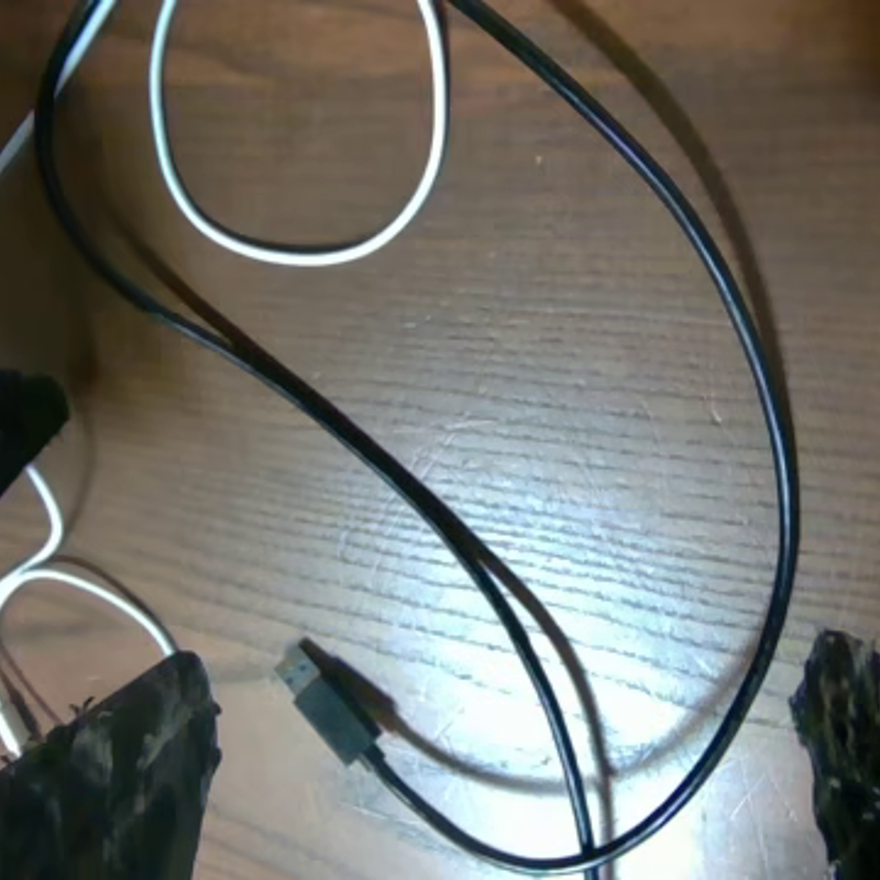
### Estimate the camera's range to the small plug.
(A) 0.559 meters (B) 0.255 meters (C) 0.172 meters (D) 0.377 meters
B

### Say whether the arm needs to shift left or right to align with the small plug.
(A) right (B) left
B

